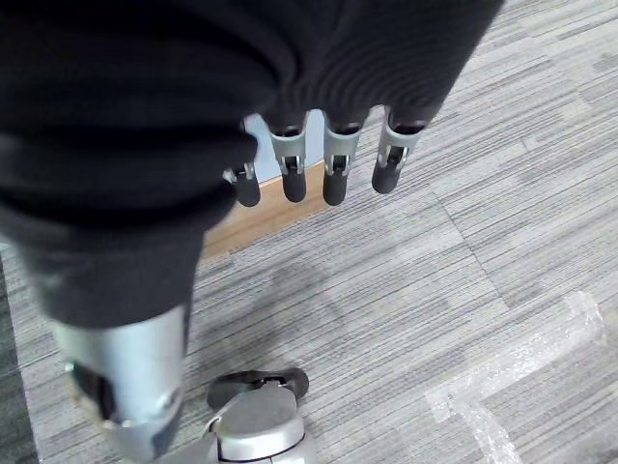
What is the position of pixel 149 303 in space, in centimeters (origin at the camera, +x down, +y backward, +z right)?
(1.2, -6.5, -3.0)

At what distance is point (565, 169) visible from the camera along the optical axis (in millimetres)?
607

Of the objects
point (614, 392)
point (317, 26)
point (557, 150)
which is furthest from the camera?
point (557, 150)

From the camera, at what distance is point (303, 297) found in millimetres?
591

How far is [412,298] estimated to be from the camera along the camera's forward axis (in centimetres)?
57.5

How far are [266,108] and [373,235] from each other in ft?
1.832

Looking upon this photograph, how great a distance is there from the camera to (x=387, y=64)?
0.261 feet

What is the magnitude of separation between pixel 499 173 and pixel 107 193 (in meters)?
0.733

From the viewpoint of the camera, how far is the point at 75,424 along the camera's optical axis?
56.2cm

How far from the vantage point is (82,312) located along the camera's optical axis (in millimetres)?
61

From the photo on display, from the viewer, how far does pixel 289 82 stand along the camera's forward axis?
0.076 meters

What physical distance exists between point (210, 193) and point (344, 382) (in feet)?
1.837

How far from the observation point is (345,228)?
0.615 metres

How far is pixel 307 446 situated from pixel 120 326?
0.267m

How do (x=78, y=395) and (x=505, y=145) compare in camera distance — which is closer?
(x=78, y=395)

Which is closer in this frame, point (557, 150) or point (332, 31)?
point (332, 31)

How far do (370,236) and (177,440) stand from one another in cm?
51.2

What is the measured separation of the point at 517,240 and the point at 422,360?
292 millimetres

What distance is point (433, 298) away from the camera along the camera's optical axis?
572 millimetres

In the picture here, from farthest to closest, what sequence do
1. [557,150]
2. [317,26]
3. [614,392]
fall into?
1. [557,150]
2. [614,392]
3. [317,26]

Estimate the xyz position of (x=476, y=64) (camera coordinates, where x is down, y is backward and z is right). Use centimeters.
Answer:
(-40.7, -67.8, 40.6)

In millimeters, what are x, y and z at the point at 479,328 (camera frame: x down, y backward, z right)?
(143, -555, 335)

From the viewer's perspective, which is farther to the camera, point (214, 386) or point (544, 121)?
point (544, 121)
